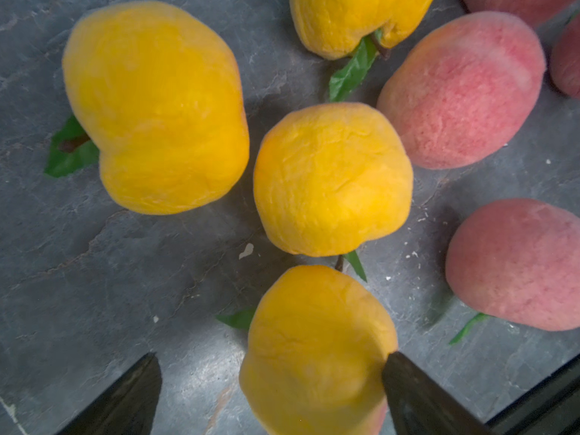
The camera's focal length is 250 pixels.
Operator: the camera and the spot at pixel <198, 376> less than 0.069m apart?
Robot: Nope.
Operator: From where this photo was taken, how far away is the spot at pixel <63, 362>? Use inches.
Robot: Its depth is about 5.0in.
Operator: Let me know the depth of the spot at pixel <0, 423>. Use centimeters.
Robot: 11.8cm.
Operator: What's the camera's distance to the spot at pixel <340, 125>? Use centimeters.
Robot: Looks like 10.6cm.
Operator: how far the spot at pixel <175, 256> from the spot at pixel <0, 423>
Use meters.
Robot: Approximately 0.117m.
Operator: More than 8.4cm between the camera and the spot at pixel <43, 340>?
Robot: Yep.
